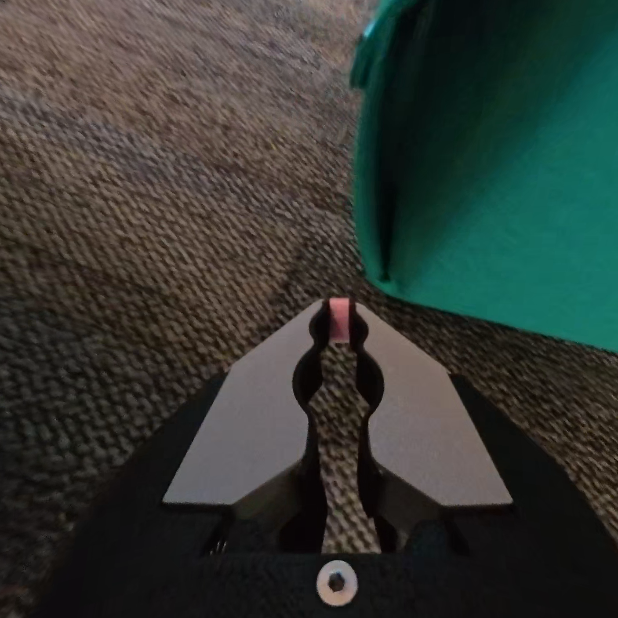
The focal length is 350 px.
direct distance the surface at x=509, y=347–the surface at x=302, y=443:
24.4 cm.
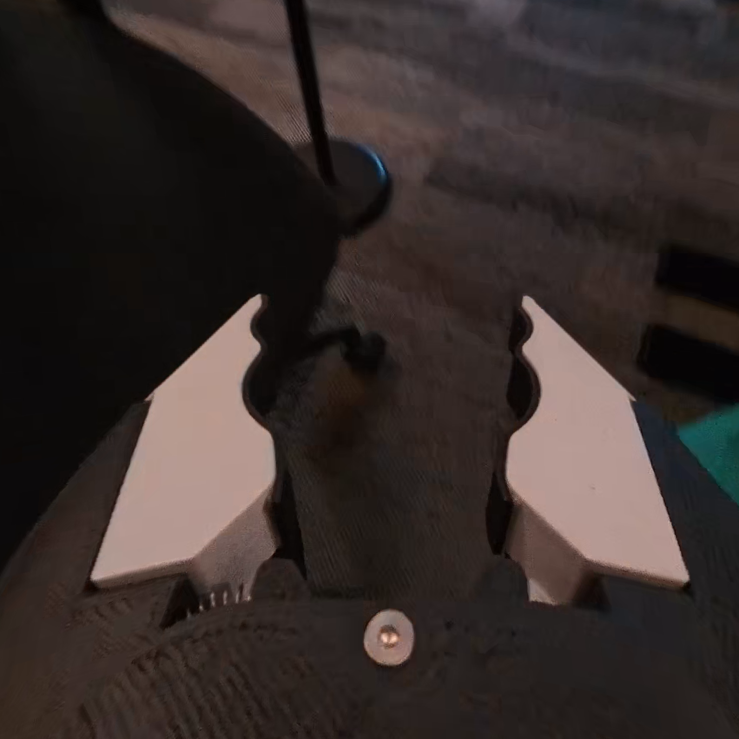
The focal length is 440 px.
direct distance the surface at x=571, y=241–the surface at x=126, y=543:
84.4 cm.
